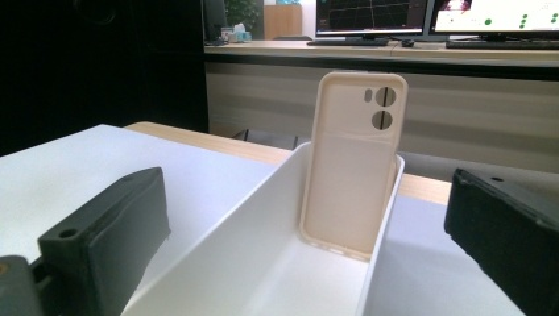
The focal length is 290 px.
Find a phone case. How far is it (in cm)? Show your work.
Pixel: (356, 163)
Opposite edges: (339, 252), (365, 72)
Size in the image = √((365 - 339)² + (252 - 72)²) = 182 px
Real size ≈ 17.2 cm
Depth = focal length × real size / size in the image = 290 × 17.2 / 182 = 27.4 cm
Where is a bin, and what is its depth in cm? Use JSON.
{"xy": [264, 217], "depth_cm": 23.0}
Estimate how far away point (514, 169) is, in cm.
125.3
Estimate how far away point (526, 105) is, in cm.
114.8
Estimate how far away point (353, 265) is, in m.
0.26
